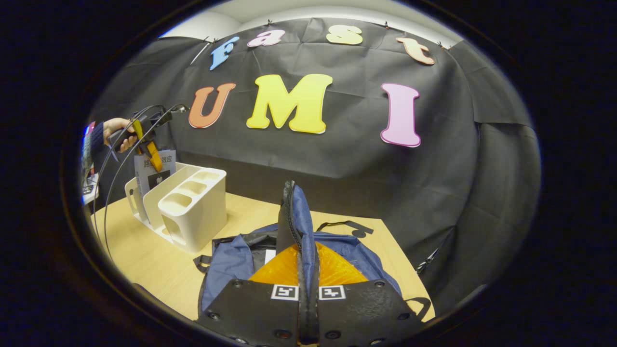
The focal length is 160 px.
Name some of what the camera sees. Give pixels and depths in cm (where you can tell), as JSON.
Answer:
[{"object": "bookshelf", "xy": [193, 207], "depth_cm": 27.2}, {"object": "table", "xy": [144, 255]}, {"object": "book", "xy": [149, 173]}]

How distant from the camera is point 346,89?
0.494 m

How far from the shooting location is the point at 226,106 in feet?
2.042

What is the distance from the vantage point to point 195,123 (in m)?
0.669

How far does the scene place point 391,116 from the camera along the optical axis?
45.7cm

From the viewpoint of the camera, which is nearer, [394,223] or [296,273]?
[296,273]

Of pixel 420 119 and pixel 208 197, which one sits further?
pixel 420 119

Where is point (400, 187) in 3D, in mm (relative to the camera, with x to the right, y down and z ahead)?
(376, -3, 549)

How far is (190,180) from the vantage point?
36.7 cm

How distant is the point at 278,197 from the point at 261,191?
3.37 inches

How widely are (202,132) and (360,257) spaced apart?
931mm

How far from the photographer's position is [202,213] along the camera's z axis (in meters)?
0.318

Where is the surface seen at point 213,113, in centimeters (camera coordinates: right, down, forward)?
(-48.1, -44.2, 64.0)

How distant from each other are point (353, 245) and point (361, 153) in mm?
356

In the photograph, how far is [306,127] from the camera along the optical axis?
571mm

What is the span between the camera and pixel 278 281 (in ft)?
0.261

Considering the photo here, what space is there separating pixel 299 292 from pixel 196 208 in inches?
12.85

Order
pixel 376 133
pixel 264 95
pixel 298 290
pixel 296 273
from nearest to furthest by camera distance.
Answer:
pixel 298 290, pixel 296 273, pixel 376 133, pixel 264 95
